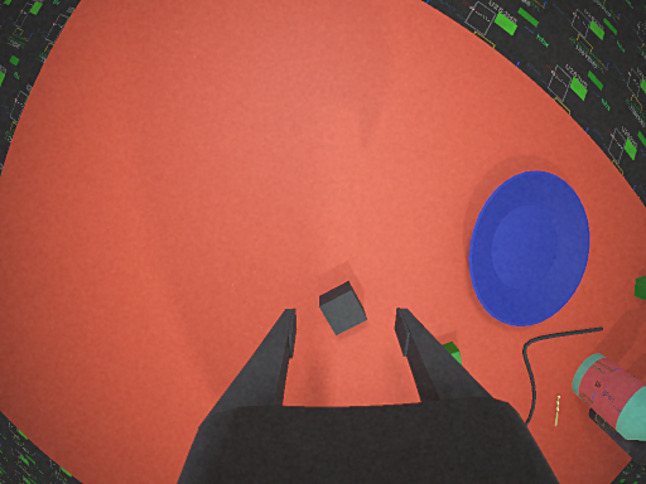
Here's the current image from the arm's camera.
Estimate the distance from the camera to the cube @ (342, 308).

0.268 m.

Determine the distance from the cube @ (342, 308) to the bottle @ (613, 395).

0.337 m.

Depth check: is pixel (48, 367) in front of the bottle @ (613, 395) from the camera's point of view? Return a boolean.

False

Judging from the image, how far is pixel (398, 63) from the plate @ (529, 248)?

0.221 m.

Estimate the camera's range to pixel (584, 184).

0.279 m.

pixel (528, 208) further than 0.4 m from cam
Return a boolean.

False

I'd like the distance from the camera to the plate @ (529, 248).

0.286 m.

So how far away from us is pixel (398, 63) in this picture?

0.266 m.

